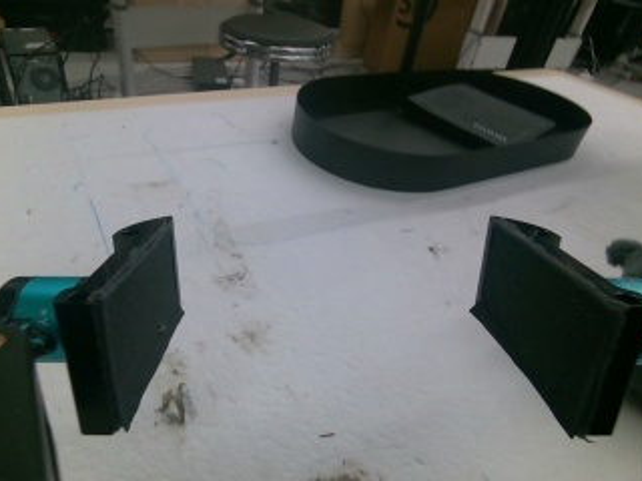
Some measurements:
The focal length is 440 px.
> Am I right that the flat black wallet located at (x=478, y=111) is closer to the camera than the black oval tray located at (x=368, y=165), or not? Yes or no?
no
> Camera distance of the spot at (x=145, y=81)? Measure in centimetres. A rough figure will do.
207
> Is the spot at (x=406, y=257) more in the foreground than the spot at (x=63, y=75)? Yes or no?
yes
